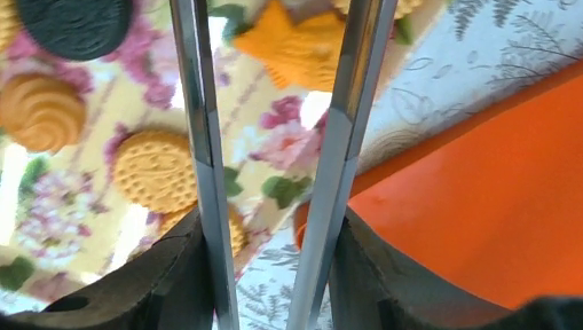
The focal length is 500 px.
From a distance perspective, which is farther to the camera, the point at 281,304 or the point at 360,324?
the point at 281,304

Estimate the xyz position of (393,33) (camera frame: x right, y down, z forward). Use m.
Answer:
(0.046, -0.059, 0.223)

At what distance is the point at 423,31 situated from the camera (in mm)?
217

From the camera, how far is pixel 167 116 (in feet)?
0.802

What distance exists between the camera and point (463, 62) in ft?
0.801

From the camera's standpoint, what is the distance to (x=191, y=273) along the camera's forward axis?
9.5 centimetres

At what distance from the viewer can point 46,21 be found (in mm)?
201

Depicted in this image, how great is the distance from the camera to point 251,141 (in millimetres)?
257

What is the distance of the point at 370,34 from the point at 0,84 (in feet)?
0.692

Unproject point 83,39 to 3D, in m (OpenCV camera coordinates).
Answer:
(-0.089, -0.054, 0.206)

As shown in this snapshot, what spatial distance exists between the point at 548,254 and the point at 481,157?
10.1 centimetres

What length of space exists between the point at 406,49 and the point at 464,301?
16.6 centimetres

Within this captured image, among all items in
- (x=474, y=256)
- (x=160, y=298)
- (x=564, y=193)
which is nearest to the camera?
(x=160, y=298)

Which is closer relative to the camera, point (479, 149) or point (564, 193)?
point (479, 149)

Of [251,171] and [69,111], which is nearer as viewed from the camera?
[69,111]

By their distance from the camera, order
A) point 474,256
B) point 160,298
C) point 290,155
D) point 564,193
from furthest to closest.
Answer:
1. point 474,256
2. point 564,193
3. point 290,155
4. point 160,298

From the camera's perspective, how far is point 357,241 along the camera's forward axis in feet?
0.343

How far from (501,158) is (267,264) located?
0.152m

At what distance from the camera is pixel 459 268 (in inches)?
12.97

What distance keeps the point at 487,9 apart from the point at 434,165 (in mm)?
87

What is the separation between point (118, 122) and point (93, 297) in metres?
0.183

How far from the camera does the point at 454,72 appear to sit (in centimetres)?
24.7

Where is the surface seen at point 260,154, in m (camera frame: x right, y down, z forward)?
(-0.017, -0.006, 0.263)
